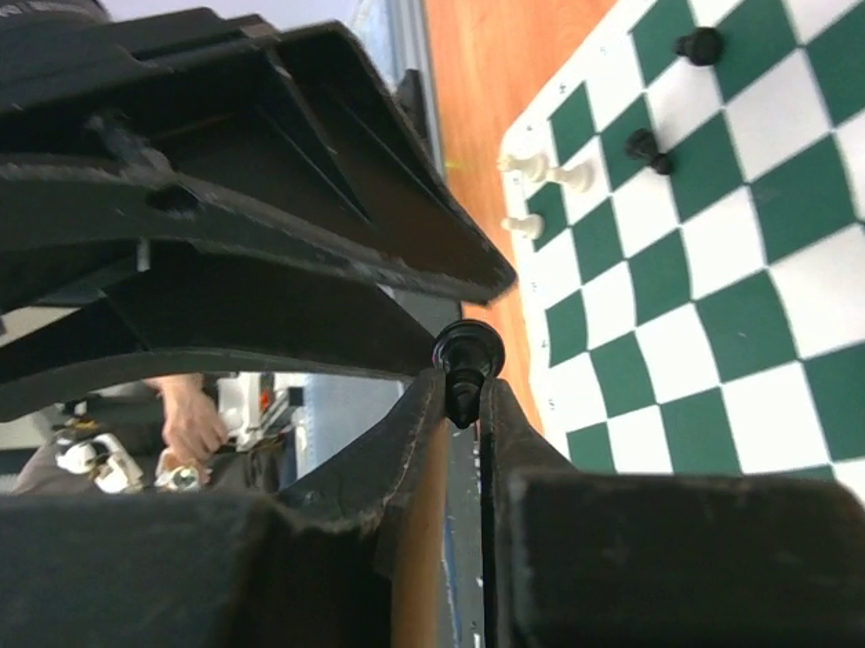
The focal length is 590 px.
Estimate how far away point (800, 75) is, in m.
0.218
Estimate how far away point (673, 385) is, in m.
0.266
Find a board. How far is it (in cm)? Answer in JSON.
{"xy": [802, 302], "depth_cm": 21.4}
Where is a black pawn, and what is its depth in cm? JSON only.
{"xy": [639, 144], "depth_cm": 27.5}
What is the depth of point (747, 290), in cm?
23.5
